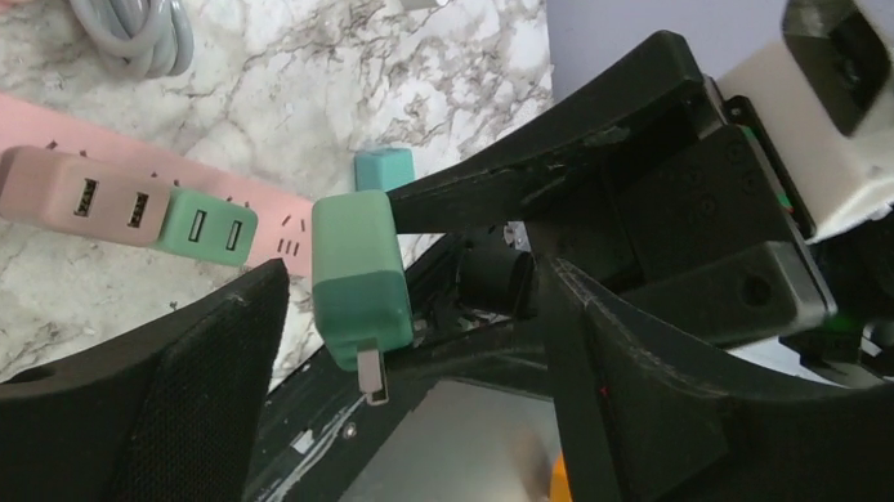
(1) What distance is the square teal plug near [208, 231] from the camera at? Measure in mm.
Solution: 220 mm
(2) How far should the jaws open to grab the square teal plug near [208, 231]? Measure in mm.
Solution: 25 mm
